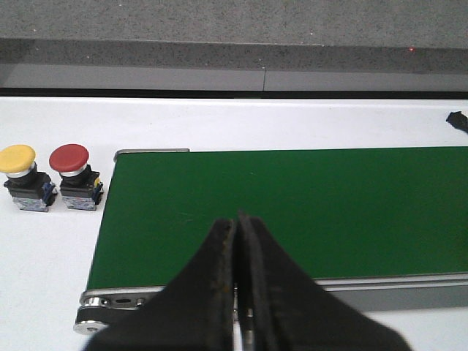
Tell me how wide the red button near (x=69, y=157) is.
Approx. 3.7cm

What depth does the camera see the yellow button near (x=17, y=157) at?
Approx. 37.0cm

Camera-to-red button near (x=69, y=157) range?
Approx. 37.3cm

